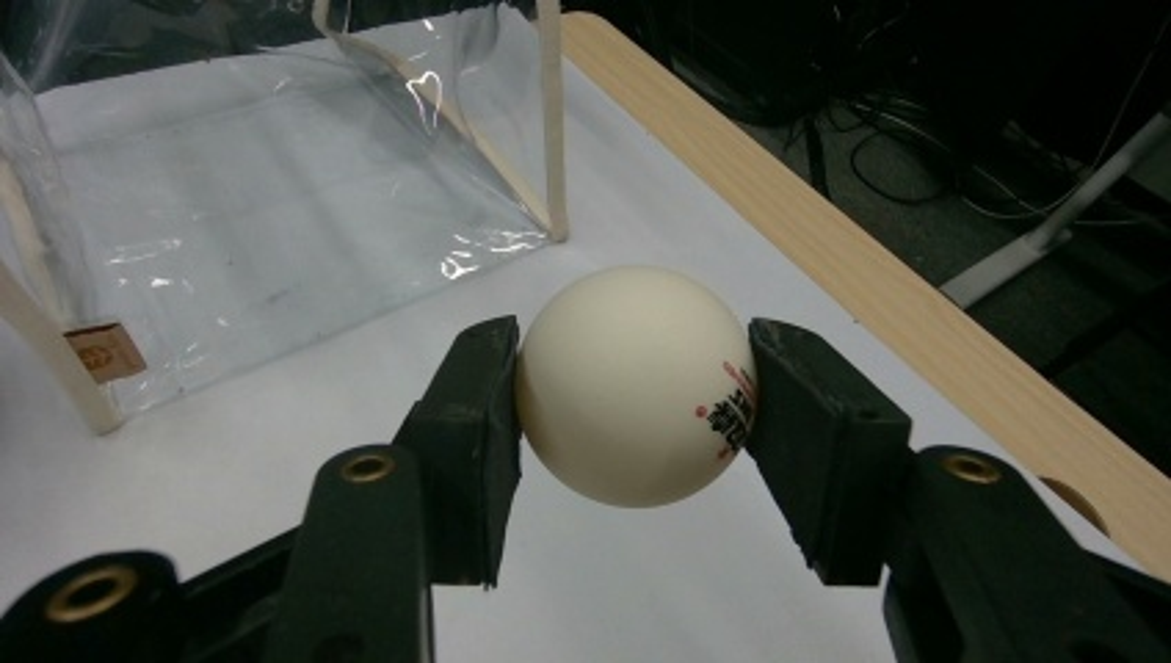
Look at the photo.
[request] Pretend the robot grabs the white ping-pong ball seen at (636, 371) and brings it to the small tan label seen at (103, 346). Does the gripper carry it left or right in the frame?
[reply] left
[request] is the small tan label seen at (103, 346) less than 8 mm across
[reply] nope
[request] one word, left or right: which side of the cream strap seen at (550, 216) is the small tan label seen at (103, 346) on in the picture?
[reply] left
